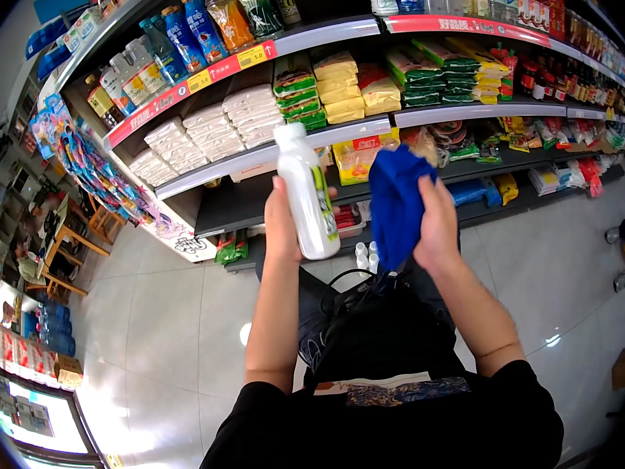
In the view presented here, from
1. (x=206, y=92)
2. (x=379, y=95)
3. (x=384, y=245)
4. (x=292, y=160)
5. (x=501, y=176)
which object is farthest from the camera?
(x=501, y=176)

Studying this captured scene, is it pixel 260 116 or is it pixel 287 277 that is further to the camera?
pixel 260 116

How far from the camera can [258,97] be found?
53.9 centimetres

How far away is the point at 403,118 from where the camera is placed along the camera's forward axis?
0.598 m

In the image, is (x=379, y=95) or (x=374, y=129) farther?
(x=374, y=129)

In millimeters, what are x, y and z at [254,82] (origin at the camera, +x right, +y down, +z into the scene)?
(-157, -413, 546)

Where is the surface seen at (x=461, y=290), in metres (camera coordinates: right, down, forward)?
(0.196, 0.076, 0.266)

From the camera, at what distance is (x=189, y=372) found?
3.466ft

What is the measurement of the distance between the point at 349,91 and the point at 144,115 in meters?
0.567

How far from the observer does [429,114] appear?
23.08 inches

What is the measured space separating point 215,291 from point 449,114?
138.1cm

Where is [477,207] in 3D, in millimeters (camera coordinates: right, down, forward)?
(762, -120, 910)

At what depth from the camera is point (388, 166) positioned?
0.286 metres

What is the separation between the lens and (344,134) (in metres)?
0.625

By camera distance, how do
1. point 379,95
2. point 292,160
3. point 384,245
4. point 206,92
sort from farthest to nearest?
point 206,92, point 379,95, point 384,245, point 292,160

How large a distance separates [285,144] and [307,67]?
403 mm

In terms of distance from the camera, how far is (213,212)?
1.637 metres

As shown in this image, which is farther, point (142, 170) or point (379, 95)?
point (142, 170)

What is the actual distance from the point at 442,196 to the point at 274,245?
231 millimetres

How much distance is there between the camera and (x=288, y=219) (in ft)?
1.033

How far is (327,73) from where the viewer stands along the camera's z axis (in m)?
0.498

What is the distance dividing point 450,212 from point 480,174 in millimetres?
761

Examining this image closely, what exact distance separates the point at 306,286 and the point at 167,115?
675 mm
